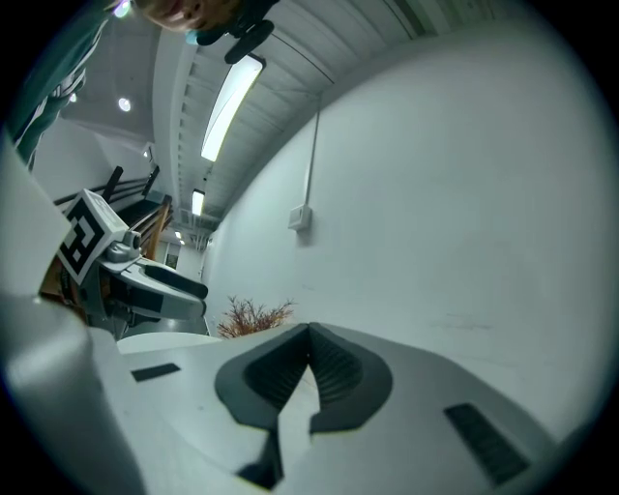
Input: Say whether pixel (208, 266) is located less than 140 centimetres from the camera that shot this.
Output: no
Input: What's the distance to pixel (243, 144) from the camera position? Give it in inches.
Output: ~58.2 inches
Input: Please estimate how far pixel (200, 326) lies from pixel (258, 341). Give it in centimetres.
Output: ~318.8 centimetres
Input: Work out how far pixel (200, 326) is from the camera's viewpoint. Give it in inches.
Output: ~84.5 inches
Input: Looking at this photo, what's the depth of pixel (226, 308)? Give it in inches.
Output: ~48.2 inches
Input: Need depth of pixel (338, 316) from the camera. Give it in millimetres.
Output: ~371 millimetres
